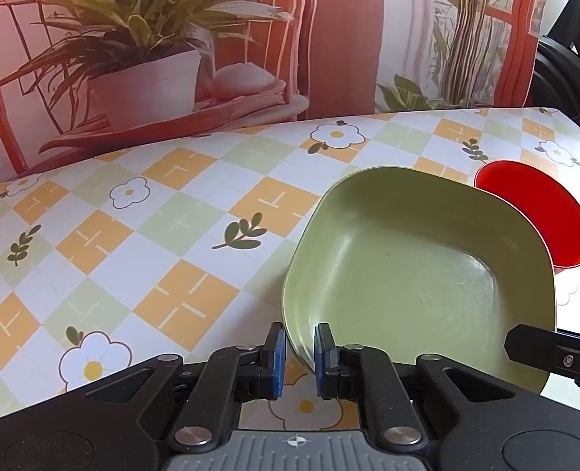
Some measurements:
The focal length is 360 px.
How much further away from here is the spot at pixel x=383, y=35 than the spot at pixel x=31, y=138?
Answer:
0.126 meters
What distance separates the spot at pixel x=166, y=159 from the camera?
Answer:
0.354 meters
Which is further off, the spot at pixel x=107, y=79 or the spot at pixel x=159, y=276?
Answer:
the spot at pixel x=107, y=79
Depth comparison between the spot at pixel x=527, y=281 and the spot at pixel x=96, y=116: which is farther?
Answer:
the spot at pixel x=96, y=116
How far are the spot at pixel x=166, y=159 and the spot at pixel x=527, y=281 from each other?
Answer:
0.343 meters
